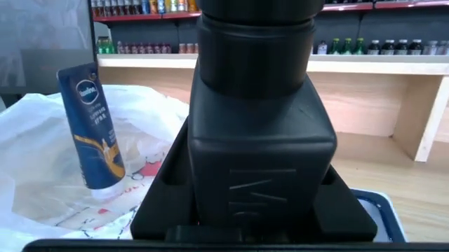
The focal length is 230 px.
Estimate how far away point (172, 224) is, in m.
0.066
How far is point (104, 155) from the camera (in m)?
0.318
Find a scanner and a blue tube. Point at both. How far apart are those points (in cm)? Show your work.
Scanner: at (382, 206), depth ≈ 23.1 cm
Blue tube: at (95, 129), depth ≈ 30.4 cm
Offset in the image plane ≈ 34.2 cm
Depth offset = 30.4 - 23.1 = 7.3 cm
Total distance = sqrt(offset in the image plane^2 + depth offset^2) = sqrt(34.2^2 + 7.3^2) = 35.0 cm
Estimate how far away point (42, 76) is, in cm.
55.6
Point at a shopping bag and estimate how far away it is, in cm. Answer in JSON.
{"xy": [42, 126], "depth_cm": 35.3}
